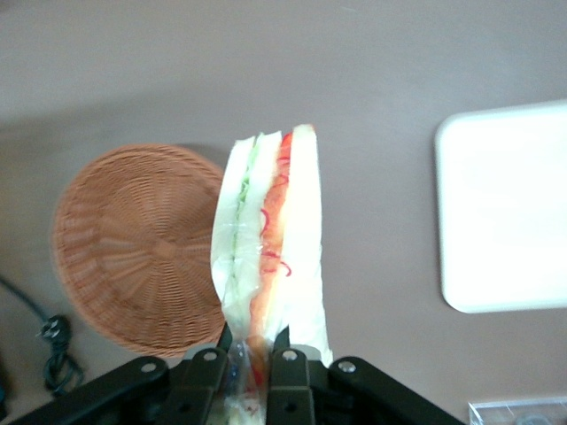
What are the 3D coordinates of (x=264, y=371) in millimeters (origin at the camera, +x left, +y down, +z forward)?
(7, 54, 120)

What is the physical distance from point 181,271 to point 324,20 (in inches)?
15.40

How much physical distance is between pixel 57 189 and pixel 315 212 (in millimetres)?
498

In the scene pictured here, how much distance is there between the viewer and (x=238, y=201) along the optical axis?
6.42 inches

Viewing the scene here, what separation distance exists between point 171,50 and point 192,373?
0.462 metres

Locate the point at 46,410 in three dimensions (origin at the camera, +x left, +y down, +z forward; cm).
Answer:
(6.2, 5.0, 8.8)

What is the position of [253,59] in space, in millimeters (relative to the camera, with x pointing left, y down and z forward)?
(42, -207, 450)

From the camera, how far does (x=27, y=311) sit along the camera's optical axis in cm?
55.1

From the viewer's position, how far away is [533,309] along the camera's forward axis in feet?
1.552

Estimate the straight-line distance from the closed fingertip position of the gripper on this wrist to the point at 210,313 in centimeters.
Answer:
35.9

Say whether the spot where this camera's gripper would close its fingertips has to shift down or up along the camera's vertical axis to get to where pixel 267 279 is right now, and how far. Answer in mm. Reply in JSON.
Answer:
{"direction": "up", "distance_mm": 28}

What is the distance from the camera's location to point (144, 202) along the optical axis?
1.592 ft

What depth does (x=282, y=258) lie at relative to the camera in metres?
0.141

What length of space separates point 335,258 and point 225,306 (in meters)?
0.361

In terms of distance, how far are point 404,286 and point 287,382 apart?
0.425 meters

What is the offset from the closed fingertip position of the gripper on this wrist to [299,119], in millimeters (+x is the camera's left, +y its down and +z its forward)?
(-31, -182, 294)

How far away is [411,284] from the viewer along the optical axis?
0.484 metres

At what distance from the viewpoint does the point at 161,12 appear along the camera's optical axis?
1.478ft

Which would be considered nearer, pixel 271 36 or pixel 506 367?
pixel 271 36

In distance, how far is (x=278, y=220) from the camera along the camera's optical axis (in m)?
0.150

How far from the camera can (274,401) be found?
86mm

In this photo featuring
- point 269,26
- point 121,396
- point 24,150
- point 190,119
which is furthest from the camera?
point 24,150

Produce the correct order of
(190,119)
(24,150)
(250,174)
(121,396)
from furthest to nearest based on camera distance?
(24,150), (190,119), (250,174), (121,396)

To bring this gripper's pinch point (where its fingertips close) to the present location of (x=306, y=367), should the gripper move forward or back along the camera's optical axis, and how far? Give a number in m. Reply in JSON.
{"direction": "back", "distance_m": 0.054}

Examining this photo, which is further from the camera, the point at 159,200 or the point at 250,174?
the point at 159,200

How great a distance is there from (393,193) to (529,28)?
0.250m

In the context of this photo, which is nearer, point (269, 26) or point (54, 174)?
point (269, 26)
